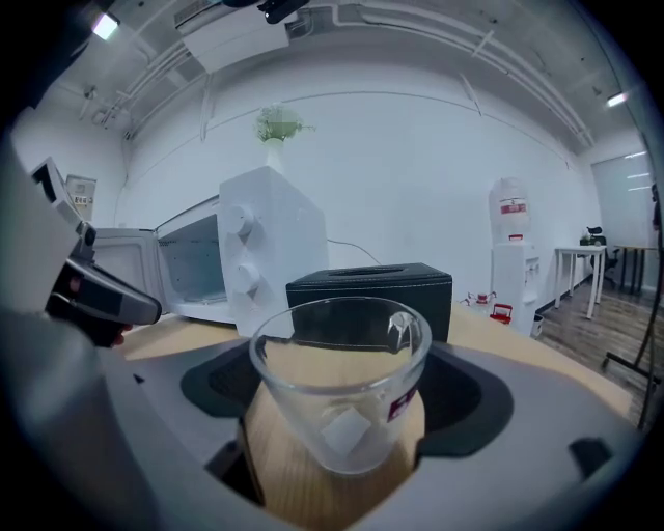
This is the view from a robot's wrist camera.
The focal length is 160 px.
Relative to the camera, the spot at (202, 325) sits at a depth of 29 cm.
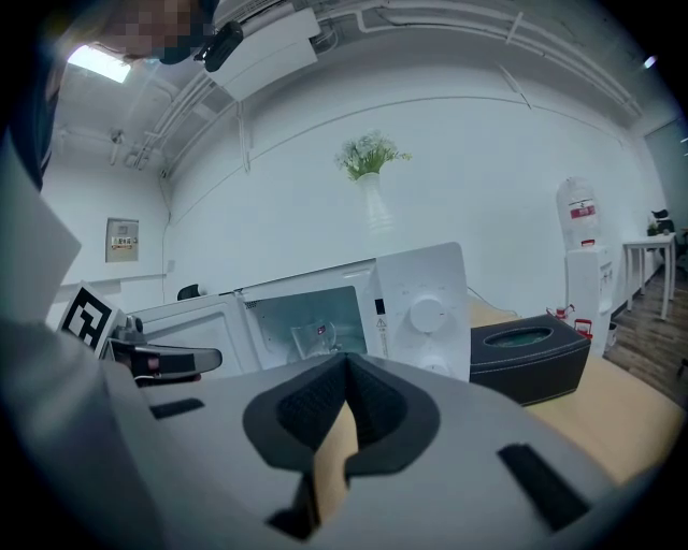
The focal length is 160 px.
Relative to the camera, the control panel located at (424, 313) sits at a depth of 16 cm.
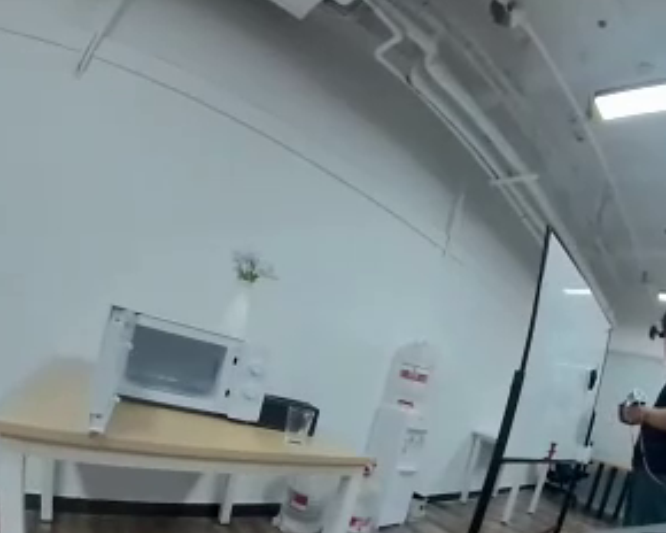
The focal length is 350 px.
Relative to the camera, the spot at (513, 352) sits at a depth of 351 cm.
